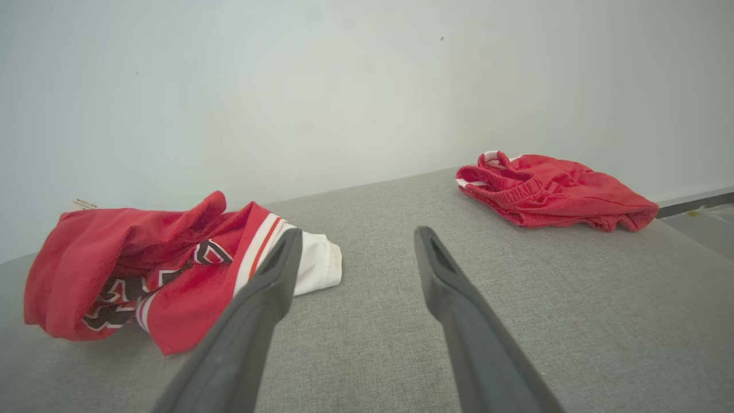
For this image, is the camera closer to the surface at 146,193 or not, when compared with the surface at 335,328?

no

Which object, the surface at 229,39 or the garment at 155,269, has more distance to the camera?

the surface at 229,39

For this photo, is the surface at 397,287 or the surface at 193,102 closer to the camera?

The surface at 397,287, it seems.

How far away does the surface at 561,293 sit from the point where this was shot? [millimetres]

The camera is 225 millimetres from the surface at 561,293.

